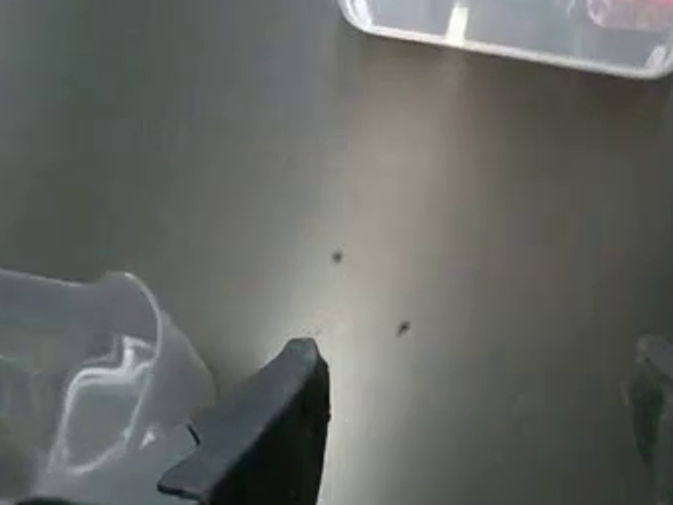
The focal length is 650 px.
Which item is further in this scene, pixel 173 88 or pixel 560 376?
pixel 173 88

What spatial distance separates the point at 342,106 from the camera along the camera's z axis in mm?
322

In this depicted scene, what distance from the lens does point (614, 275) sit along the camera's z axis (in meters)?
0.272

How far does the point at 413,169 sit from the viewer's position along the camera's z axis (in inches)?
11.96

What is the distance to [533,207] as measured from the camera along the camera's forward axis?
28.9 centimetres

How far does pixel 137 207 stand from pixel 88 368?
7.7cm

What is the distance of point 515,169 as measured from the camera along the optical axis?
297mm

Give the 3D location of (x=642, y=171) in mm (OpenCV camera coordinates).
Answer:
(144, -38, 288)

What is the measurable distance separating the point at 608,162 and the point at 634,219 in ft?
0.103

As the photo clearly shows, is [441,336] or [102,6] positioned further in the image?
[102,6]

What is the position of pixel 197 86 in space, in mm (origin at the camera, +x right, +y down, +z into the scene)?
(-69, -84, 337)

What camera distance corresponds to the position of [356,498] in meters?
0.256

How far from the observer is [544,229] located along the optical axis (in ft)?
0.932

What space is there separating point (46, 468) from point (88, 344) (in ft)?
0.167

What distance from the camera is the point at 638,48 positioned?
11.21 inches

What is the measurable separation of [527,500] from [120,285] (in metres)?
0.194

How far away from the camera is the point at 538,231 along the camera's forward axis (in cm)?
28.4

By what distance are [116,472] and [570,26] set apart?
0.928 ft

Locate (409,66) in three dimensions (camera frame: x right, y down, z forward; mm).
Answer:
(38, -94, 326)

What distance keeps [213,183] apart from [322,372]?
0.228 metres
